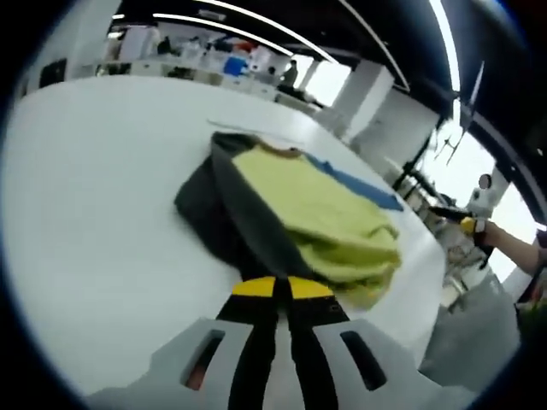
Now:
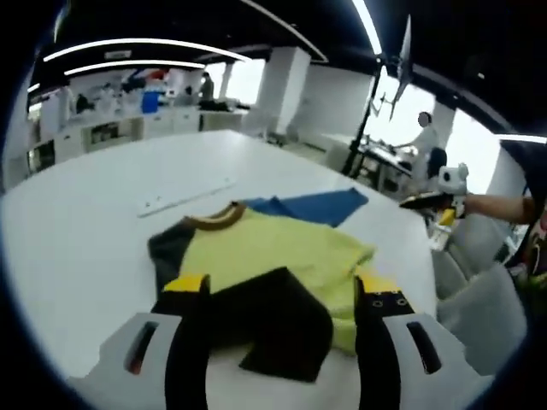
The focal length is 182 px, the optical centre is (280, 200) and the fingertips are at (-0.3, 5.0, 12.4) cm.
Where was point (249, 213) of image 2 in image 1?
[303, 158]
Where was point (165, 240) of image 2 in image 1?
[228, 138]
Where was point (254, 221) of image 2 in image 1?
[305, 165]
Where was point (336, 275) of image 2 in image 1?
[358, 227]
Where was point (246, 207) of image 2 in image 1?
[302, 154]
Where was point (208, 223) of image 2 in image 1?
[269, 146]
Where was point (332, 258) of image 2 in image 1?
[360, 216]
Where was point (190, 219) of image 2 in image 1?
[255, 136]
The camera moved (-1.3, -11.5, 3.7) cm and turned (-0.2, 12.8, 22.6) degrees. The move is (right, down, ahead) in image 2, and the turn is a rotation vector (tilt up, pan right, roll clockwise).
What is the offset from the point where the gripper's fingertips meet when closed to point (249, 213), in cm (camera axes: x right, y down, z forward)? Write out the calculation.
In image 1: (303, 158)
Lens distortion: small
Without the rotation = (303, 158) rotated by (0.2, -12.8, -22.6) degrees = (245, 159)
Shift in y = 159 - 213 = -54 px
Pixels from centre = 159 - 200 = -41 px
Depth = (focal length × move down - pixels from centre × move ahead) / shift = (182 × (-11.5) - (-41) × 3.7) / (-54) = (-2093 - (-151.7)) / (-54) = -1941.3 / (-54) = 35.9 cm
Right of the camera ≈ -6.3 cm
Down from the camera ≈ 2.7 cm
From the fingertips = (right, down, depth) - fingertips = (-6.3, 2.7, 35.9) - (-0.3, 5.0, 12.4) = (-6.0, -2.3, 23.5) cm
Between the fingers? no
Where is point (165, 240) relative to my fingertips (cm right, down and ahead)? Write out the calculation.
In image 1: (228, 138)
Lens distortion: too large to triangulate
Depth ≈ 23.8 cm
Right of the camera ≈ -18.0 cm
Down from the camera ≈ 6.3 cm
From the fingertips = (right, down, depth) - fingertips = (-18.0, 6.3, 23.8) - (-0.3, 5.0, 12.4) = (-17.7, 1.3, 11.4) cm
Between the fingers? no
